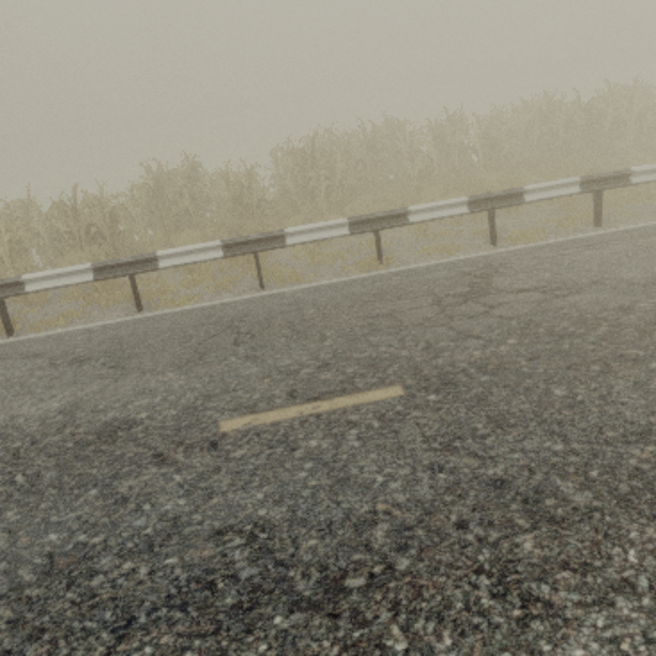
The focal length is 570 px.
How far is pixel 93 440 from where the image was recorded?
18.7 ft

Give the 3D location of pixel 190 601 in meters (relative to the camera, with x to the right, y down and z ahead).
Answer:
(-0.87, 1.68, 3.97)

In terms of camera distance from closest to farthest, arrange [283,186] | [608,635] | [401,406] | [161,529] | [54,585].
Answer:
[608,635] < [54,585] < [161,529] < [401,406] < [283,186]

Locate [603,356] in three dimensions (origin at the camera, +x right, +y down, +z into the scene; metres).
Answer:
(2.70, 0.24, 5.76)

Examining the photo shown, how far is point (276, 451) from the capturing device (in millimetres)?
5161

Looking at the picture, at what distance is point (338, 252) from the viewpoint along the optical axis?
34.3 ft

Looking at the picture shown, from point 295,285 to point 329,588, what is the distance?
19.8 feet

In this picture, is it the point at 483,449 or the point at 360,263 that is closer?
the point at 483,449

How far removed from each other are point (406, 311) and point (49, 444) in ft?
13.9

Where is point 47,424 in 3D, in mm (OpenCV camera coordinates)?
(-2873, 938, 6085)

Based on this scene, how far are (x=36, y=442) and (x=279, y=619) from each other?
10.9 ft

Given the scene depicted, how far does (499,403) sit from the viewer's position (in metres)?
5.33

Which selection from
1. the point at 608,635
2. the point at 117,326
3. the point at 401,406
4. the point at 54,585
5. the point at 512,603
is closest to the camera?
the point at 608,635

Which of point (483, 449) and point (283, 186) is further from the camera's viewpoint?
point (283, 186)

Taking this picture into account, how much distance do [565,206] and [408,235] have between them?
3.10 m

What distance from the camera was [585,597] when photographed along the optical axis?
364cm

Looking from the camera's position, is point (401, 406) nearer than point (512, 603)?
No

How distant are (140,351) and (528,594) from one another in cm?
536

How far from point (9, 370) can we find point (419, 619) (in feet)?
20.0

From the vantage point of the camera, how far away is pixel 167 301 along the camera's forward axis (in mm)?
9287

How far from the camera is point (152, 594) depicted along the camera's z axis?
13.3ft

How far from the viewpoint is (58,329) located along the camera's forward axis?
8.78m

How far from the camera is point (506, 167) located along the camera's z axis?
48.4 ft
